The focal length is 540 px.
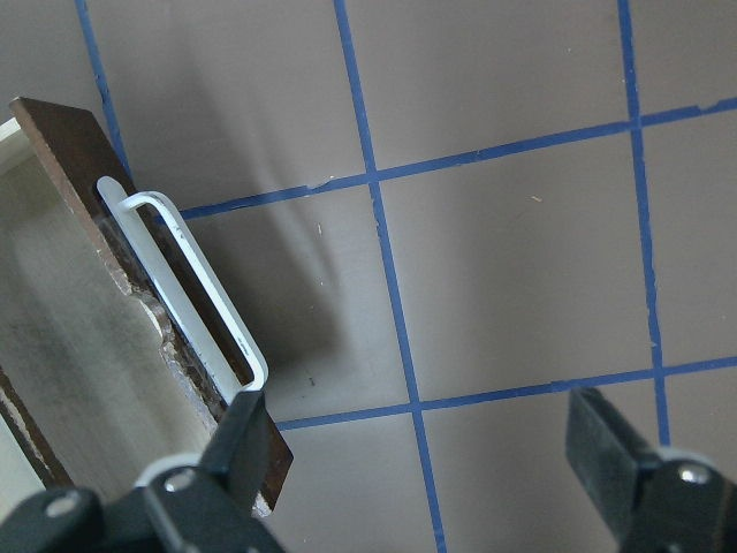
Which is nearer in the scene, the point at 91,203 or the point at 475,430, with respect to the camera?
the point at 91,203

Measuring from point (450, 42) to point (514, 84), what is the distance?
0.067 m

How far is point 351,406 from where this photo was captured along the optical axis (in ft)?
1.813

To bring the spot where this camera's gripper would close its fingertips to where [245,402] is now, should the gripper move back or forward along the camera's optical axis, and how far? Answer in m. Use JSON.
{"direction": "back", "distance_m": 0.019}

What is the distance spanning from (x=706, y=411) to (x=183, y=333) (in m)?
0.486

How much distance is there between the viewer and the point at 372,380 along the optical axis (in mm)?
545

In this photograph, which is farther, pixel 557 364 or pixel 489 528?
pixel 489 528

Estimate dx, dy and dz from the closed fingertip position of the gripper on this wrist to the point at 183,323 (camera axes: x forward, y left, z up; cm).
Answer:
(21.5, 14.6, 0.5)

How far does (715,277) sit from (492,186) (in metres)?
0.221

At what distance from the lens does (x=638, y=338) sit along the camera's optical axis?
51.1 cm

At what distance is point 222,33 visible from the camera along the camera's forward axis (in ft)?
1.595

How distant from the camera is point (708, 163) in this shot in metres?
0.472

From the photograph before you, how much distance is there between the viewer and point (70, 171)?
1.123ft

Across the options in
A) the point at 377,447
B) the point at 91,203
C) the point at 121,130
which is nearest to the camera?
the point at 91,203

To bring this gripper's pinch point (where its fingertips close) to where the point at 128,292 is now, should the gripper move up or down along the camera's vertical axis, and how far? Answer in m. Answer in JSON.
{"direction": "up", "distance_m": 0.027}

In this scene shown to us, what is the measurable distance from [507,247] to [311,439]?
28.2 cm

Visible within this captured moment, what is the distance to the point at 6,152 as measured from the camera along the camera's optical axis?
37.5 cm

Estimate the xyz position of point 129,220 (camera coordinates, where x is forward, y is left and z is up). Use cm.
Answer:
(37.1, 17.1, 3.7)

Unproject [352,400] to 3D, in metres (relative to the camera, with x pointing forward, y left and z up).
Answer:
(0.551, 0.025, -0.129)

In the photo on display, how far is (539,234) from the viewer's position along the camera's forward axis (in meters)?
0.499

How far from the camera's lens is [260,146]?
1.657ft

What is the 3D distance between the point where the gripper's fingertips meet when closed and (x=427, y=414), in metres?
0.403

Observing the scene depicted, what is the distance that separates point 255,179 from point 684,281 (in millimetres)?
412

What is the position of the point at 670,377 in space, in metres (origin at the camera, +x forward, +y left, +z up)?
(0.517, -0.282, -0.099)

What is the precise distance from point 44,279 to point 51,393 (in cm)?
9.5

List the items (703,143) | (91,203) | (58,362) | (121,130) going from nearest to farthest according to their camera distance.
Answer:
(91,203) < (58,362) < (703,143) < (121,130)

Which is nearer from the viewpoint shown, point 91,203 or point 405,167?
point 91,203
